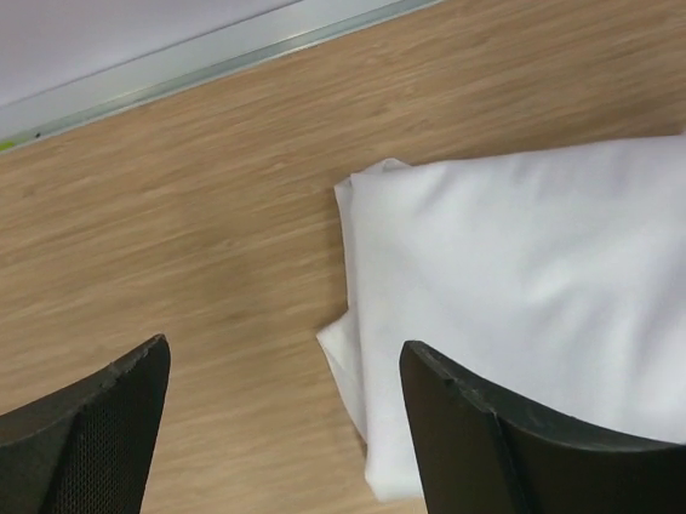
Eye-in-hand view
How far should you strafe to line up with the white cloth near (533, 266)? The side-to-side move that centers the gripper on the white cloth near (533, 266) is 0.130 m to the right.
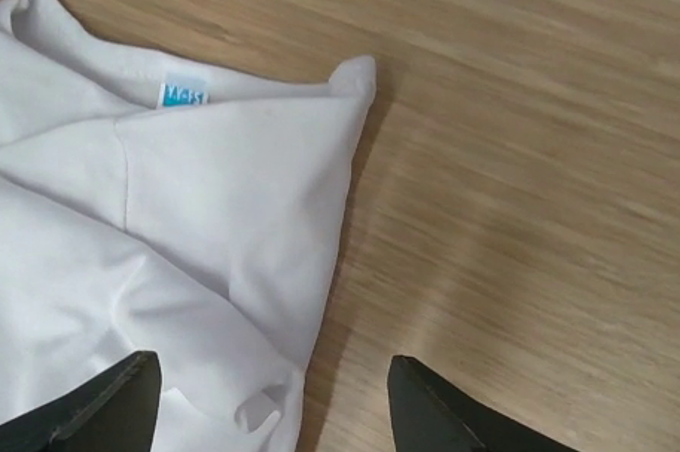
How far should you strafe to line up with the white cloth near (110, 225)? The side-to-side move that centers the gripper on the white cloth near (110, 225) is 0.073 m to the left.
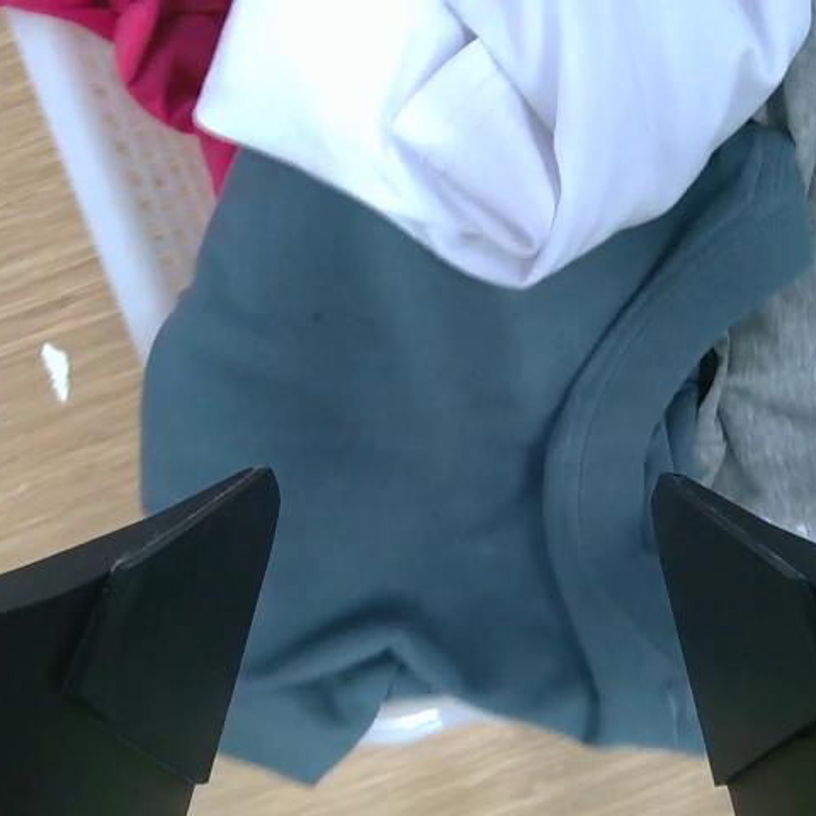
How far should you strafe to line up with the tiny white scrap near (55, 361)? The side-to-side move that centers the gripper on the tiny white scrap near (55, 361) is 0.203 m to the left.
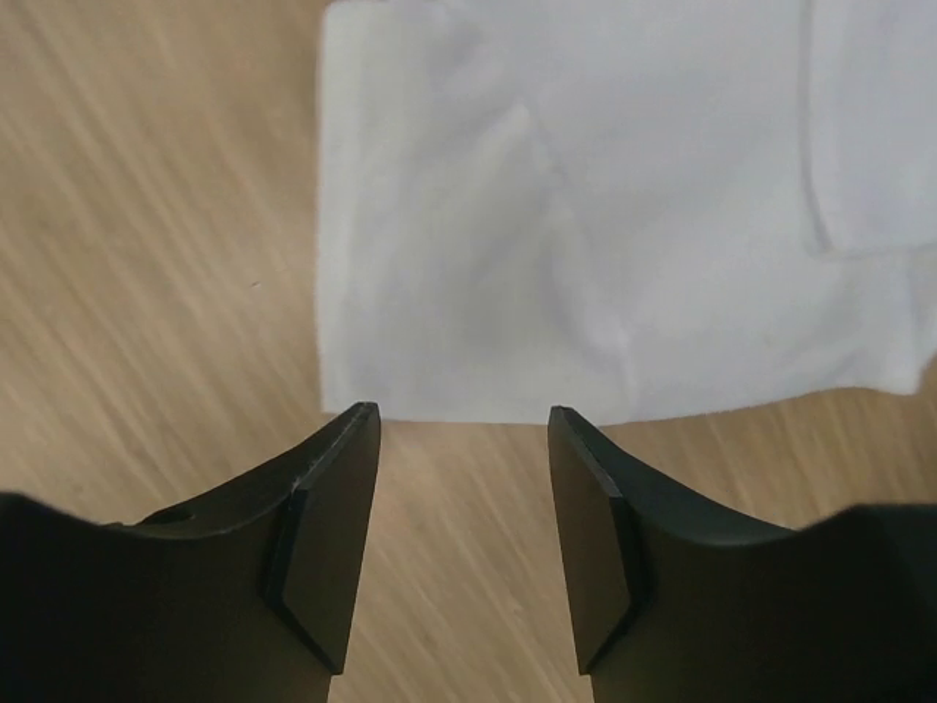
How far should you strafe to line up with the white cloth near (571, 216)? The side-to-side move that centers the gripper on the white cloth near (571, 216) is 0.045 m to the right.
